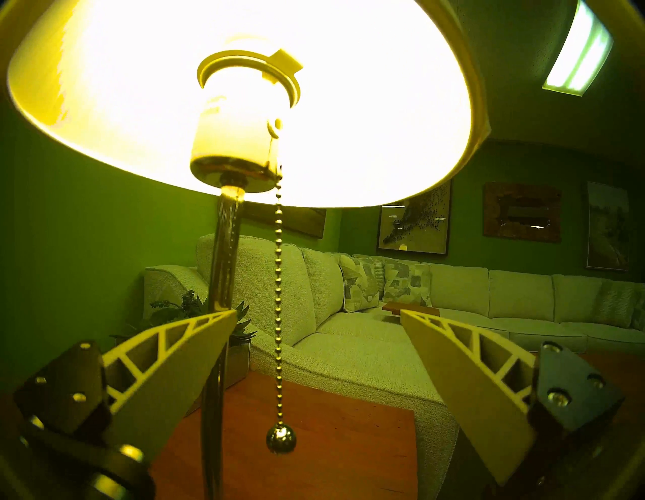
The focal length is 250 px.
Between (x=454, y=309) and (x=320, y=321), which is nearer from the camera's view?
(x=320, y=321)

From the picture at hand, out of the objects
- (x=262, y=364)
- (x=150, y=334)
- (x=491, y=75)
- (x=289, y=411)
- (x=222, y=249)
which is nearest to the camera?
(x=150, y=334)

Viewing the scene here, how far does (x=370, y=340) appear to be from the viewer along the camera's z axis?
1167 mm

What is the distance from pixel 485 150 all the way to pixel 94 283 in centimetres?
341.7

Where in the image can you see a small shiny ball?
(281, 438)

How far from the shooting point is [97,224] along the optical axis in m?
0.618

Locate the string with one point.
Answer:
(278,297)

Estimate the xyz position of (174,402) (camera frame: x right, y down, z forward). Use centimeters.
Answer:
(-4.4, 4.7, 6.6)

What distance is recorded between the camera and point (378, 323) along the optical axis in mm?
1487

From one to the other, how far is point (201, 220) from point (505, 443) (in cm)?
111.2

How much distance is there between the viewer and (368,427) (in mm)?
392

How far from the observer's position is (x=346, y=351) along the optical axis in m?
1.009

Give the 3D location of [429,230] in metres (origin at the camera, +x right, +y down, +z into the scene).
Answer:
(1.240, -0.197, 2.667)

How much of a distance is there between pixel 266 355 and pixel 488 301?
234.6 centimetres

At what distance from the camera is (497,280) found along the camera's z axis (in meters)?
2.185

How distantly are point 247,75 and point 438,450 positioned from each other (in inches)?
25.88

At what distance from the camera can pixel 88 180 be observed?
0.577 m

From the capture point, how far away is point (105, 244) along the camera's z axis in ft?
2.121

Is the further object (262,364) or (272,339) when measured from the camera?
(272,339)
